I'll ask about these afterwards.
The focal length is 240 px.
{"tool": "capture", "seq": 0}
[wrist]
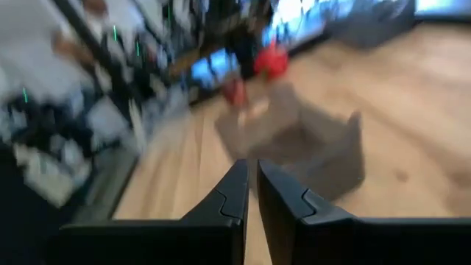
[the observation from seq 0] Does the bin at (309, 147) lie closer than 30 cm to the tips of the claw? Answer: yes
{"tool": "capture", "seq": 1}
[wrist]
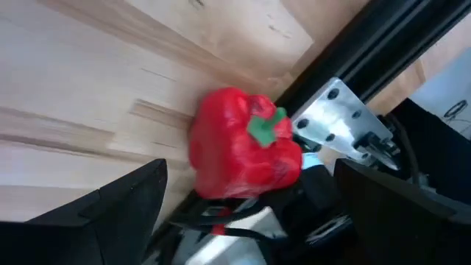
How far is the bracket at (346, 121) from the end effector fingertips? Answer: around 14.2 cm
